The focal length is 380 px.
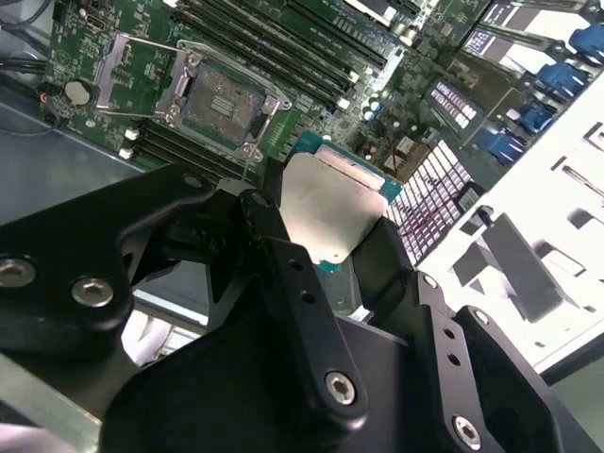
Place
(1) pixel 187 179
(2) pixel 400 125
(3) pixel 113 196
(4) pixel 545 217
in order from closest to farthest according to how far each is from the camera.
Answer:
(3) pixel 113 196
(1) pixel 187 179
(2) pixel 400 125
(4) pixel 545 217

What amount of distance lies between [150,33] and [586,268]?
49.1 centimetres

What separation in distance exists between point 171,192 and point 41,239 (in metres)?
0.04

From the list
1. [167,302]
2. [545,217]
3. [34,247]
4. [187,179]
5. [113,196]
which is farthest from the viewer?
[545,217]

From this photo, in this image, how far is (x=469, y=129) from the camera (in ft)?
0.73

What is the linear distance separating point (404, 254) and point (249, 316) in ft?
0.24

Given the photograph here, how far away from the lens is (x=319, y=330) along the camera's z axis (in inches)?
2.81

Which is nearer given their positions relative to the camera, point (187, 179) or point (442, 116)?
point (187, 179)

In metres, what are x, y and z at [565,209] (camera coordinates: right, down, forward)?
(0.272, -0.015, 0.380)

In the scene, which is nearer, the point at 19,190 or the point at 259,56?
the point at 19,190

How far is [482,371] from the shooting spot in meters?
0.10

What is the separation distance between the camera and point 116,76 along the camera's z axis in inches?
12.34

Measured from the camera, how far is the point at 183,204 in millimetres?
96

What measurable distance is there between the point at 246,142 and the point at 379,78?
0.13 meters

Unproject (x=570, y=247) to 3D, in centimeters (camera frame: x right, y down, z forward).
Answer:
(29.1, 2.6, 39.8)

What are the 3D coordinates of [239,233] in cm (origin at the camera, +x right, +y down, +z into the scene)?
(-1.7, 0.3, 10.6)

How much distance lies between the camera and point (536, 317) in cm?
27.7

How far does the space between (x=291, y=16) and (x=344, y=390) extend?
0.29 metres

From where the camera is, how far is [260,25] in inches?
11.32

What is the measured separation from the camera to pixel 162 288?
255mm

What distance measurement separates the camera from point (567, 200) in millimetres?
374

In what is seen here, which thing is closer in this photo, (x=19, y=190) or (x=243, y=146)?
(x=19, y=190)
